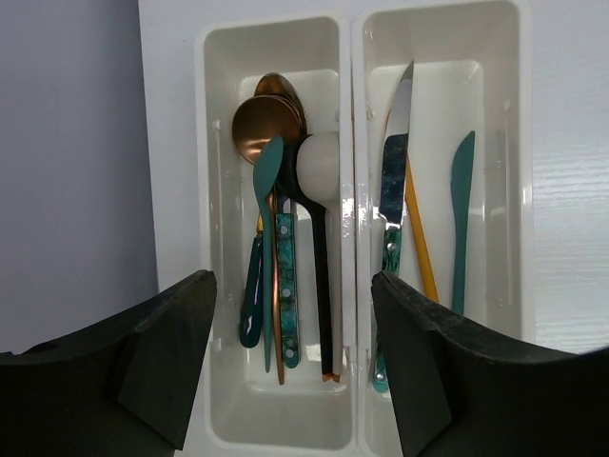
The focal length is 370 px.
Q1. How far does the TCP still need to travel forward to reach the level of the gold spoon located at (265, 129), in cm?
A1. 13.7 cm.

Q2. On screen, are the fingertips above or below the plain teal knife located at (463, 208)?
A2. Below.

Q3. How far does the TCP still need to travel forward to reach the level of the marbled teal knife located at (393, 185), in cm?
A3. 11.2 cm.

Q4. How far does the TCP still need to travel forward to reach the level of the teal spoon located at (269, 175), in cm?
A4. 10.2 cm.

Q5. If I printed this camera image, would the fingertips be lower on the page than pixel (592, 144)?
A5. Yes.

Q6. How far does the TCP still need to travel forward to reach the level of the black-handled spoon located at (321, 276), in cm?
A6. 6.1 cm.

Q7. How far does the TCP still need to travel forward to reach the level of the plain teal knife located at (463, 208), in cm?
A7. 9.5 cm.

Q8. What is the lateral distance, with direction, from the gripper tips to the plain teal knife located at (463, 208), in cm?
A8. Right by 11.6 cm.

